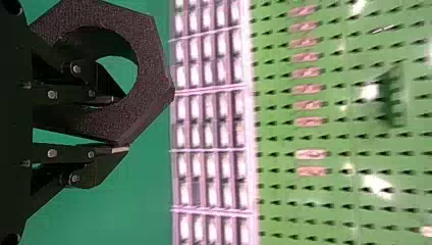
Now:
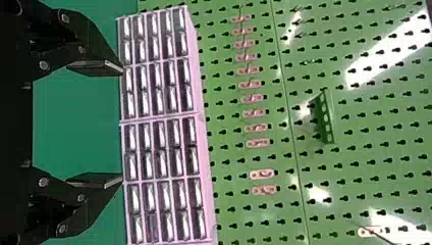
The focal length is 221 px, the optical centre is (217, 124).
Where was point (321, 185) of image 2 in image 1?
[381, 173]
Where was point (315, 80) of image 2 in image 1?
[387, 51]
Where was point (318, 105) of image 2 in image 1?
[386, 82]
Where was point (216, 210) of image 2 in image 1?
[259, 185]
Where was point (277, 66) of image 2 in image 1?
[339, 37]
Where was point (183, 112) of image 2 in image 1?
[232, 85]
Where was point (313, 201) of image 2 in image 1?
[368, 189]
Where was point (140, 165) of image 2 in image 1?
[188, 135]
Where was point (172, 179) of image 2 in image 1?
[217, 150]
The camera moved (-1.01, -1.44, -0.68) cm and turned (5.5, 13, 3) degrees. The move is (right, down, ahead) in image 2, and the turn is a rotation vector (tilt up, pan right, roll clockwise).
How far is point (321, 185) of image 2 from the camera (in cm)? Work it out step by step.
Same point in image 1: (381, 173)
Lens distortion: small
Corrected for the turn = (381, 173) rotated by (-5.5, -13, -3) degrees = (319, 181)
Parallax in y = 181 - 185 = -4 px, too small to triangulate
Depth: about 69.0 cm
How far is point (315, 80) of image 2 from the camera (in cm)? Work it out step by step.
Same point in image 1: (387, 51)
Lens distortion: small
Corrected for the turn = (387, 51) rotated by (-5.5, -13, -3) degrees = (312, 75)
Parallax in y = 75 - 80 = -5 px, too small to triangulate
Depth: about 72.8 cm
